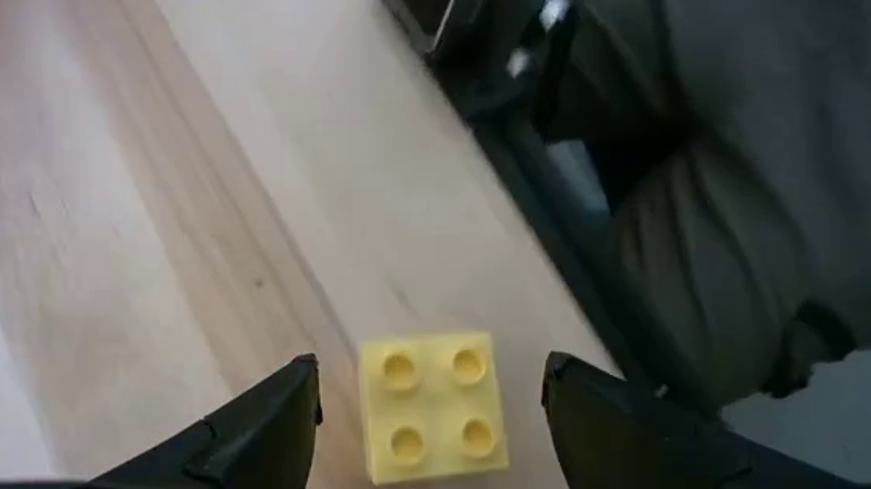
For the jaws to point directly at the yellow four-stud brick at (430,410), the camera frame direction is down.
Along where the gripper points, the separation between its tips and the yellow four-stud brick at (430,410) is 0.005 metres.
